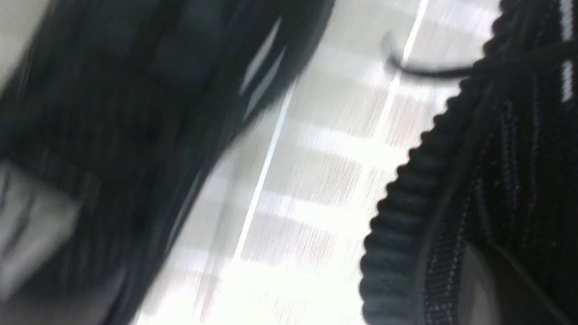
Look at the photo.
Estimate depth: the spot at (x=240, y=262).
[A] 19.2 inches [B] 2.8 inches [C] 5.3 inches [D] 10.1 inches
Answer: [D] 10.1 inches
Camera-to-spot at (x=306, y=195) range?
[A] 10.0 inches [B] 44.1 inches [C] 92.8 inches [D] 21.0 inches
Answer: [A] 10.0 inches
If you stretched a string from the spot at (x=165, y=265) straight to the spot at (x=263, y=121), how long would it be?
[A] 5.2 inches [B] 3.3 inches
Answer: [B] 3.3 inches
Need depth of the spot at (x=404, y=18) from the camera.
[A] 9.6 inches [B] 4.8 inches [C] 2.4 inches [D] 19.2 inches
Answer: [A] 9.6 inches
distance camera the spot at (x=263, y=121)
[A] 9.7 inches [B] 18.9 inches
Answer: [A] 9.7 inches
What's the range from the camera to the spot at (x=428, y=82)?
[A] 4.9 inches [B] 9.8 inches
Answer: [B] 9.8 inches
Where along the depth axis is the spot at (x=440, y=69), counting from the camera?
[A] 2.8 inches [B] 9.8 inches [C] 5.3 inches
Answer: [B] 9.8 inches
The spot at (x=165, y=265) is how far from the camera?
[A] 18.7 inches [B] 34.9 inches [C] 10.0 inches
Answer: [C] 10.0 inches
